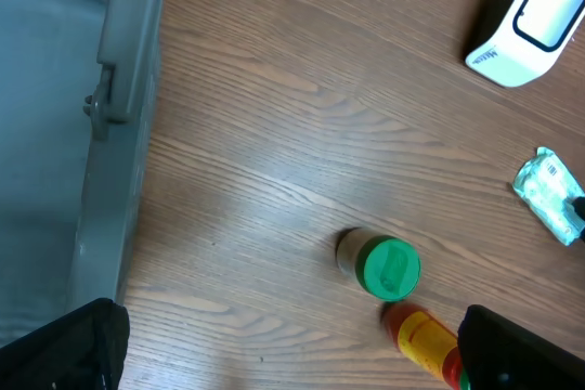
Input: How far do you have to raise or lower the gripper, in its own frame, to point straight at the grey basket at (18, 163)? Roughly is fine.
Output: 5 cm down
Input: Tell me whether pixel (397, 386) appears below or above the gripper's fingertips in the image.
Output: below
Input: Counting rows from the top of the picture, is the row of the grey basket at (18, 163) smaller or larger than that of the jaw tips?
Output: smaller
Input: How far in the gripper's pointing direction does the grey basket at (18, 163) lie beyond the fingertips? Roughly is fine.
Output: around 26 cm
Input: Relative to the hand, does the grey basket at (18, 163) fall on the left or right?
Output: left
